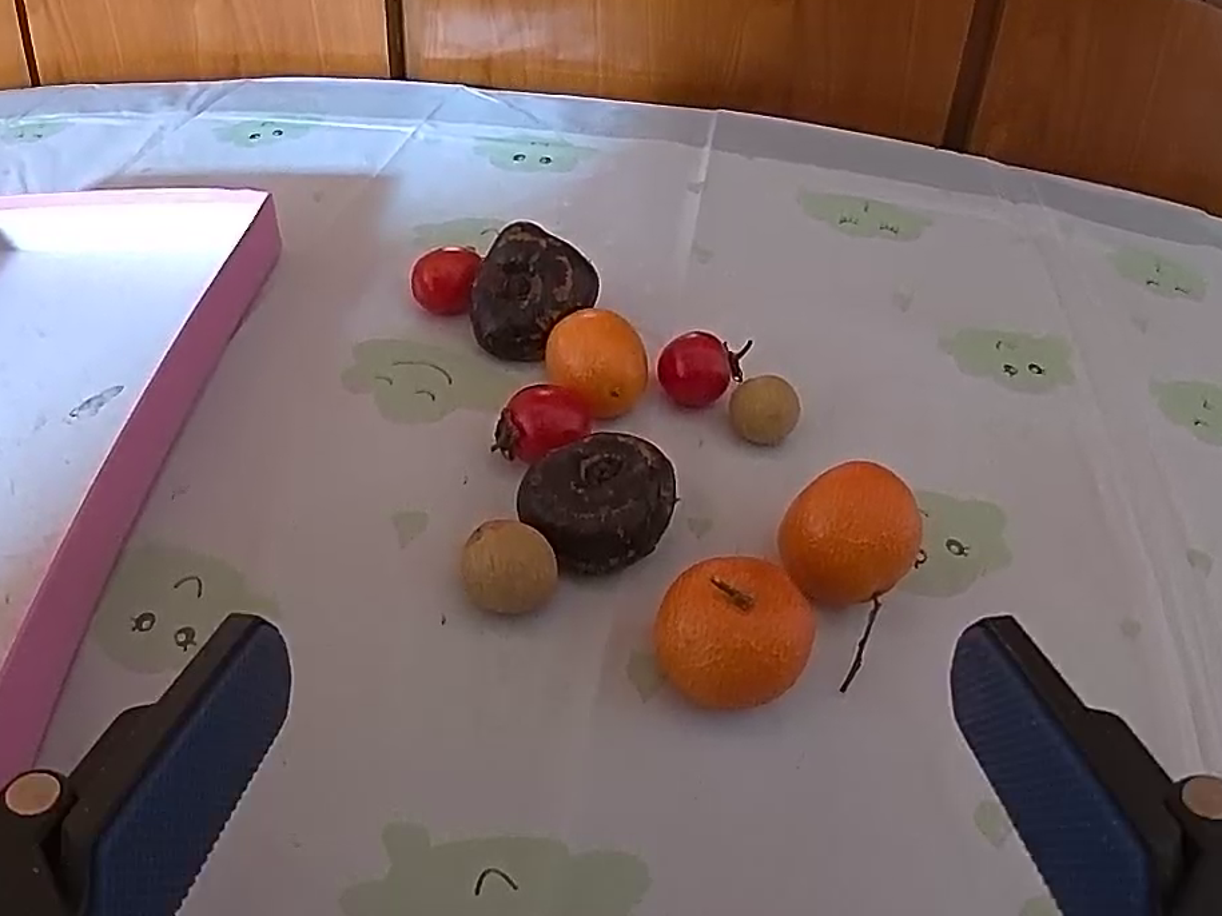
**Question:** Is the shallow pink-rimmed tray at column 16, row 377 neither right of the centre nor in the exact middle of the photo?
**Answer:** yes

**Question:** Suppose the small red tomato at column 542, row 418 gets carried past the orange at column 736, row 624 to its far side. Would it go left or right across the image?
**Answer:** right

